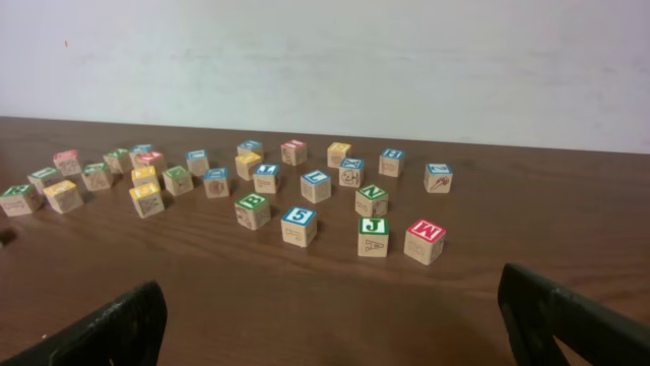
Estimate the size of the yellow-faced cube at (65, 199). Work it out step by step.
Physical size ≈ 4.0 cm
Opposite edges: (57, 183), (70, 210)
Apparent size = √((70 - 57)² + (210 - 183)²) = 30 px
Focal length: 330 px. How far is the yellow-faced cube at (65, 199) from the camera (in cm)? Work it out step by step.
Distance from the camera = focal length × physical size / apparent size = 330 × 4.0 / 30 = 44.0 cm
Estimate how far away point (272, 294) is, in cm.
31.0
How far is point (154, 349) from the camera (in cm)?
8.9
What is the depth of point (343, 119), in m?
0.61
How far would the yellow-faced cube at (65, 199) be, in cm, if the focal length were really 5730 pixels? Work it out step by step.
Distance from the camera = focal length × physical size / apparent size = 5730 × 4.0 / 30 = 764.0 cm
